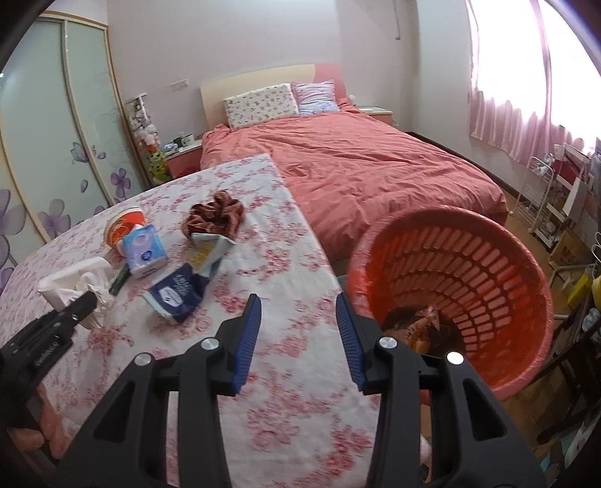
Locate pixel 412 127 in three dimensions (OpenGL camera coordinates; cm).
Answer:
(162.7, 169.9, -272.5)

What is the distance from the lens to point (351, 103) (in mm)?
2185

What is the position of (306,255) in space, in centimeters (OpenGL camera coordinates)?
(0.8, -1.1, -25.2)

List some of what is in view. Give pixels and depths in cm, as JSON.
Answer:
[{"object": "orange basket", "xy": [488, 263], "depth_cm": 28.1}]

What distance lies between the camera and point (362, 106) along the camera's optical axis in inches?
94.51

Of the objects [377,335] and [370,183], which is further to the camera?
[370,183]

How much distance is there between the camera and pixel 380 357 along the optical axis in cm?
7.2

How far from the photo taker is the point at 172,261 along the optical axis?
0.887 ft

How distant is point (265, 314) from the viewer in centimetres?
20.2

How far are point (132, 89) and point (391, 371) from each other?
286.4 centimetres

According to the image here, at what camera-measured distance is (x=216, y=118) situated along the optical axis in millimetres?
1987

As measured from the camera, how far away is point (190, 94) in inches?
71.81

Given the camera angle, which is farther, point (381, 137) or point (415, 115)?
point (415, 115)

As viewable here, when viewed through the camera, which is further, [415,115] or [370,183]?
[415,115]

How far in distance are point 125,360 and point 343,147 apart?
1.38 m

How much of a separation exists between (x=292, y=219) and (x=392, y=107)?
3.09 metres

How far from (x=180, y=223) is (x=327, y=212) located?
502 millimetres

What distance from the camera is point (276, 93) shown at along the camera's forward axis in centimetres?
190.4
